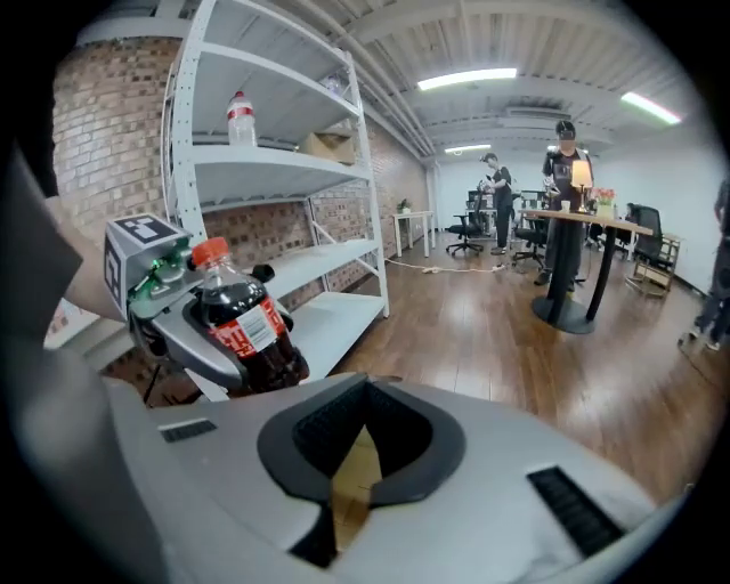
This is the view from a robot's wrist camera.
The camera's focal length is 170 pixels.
pixel of the bottle ... (246, 331)
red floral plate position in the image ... Not in this picture.
deeper object, the spot at pixel (459, 260) vs the spot at pixel (412, 297) ... The spot at pixel (459, 260).
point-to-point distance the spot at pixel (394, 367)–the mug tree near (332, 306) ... Can't see any mug tree.
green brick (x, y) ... No green brick in this image.
